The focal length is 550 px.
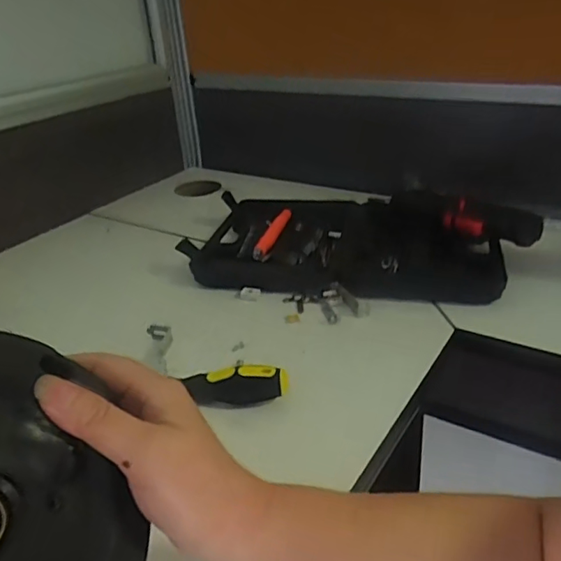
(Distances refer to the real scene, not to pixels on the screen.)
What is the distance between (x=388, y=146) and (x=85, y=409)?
61.1cm

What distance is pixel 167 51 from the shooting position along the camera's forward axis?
3.101ft

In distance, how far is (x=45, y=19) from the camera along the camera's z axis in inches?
40.13

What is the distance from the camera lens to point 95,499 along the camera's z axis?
0.812 ft

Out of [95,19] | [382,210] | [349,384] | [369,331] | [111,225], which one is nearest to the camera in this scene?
[349,384]

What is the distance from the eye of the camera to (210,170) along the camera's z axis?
3.243 feet

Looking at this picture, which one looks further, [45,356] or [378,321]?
[378,321]

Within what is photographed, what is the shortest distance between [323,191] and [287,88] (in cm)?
16.6

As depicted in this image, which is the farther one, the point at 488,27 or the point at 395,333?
the point at 395,333

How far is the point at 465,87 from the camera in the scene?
679 millimetres

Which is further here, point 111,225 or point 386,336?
point 111,225

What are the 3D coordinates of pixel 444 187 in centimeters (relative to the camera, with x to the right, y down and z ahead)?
(21.7, -12.3, 73.2)

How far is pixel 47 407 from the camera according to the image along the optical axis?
24.2 centimetres

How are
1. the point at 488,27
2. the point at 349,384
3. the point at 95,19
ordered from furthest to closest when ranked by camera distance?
the point at 95,19
the point at 349,384
the point at 488,27

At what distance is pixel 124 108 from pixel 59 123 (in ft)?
0.367

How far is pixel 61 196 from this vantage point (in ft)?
2.857

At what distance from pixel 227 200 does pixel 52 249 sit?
23.5 centimetres

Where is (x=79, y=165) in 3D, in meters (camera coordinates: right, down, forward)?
(-0.310, -0.177, 0.851)

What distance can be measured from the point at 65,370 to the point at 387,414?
0.918 feet

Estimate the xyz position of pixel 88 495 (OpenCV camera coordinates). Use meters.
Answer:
(-0.085, 0.096, 0.247)

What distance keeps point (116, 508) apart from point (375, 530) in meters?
0.131

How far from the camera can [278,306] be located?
1.901 ft

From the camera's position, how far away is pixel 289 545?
0.259 meters
